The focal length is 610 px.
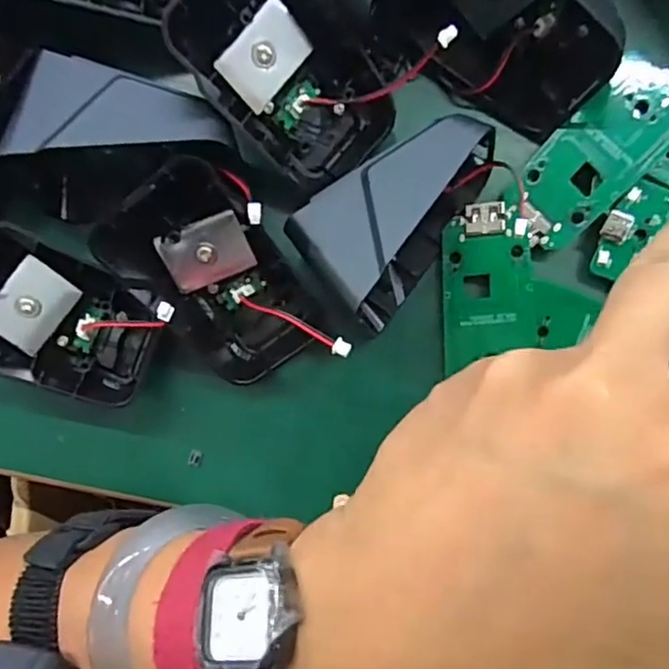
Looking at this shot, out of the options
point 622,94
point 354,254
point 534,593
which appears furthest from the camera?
point 622,94

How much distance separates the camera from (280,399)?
220mm

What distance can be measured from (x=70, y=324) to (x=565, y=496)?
0.560 ft

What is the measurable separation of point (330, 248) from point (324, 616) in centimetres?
10.6

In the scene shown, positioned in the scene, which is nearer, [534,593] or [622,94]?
[534,593]

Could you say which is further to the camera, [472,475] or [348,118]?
[348,118]

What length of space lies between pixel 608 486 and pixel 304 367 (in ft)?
0.432

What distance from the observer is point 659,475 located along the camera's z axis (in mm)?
99

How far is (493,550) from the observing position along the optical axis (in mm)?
109

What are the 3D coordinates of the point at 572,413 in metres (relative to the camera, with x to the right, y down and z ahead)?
(0.043, 0.015, 0.108)

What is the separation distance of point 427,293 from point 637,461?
125 mm

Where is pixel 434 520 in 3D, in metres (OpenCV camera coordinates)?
(0.020, 0.038, 0.118)

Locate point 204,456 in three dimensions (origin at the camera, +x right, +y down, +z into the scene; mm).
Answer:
(-48, 46, 222)

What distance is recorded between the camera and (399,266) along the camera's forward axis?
0.219m

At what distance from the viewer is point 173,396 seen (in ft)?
0.727

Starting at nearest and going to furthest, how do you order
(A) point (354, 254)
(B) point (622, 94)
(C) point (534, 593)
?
(C) point (534, 593)
(A) point (354, 254)
(B) point (622, 94)

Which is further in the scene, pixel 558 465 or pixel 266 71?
pixel 266 71

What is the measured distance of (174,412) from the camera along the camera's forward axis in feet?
0.730

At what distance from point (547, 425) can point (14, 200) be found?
0.199m

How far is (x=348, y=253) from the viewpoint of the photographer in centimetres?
18.4

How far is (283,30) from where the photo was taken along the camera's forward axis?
0.201 meters

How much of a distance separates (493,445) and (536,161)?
0.132 metres

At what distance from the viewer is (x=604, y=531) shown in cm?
10.1
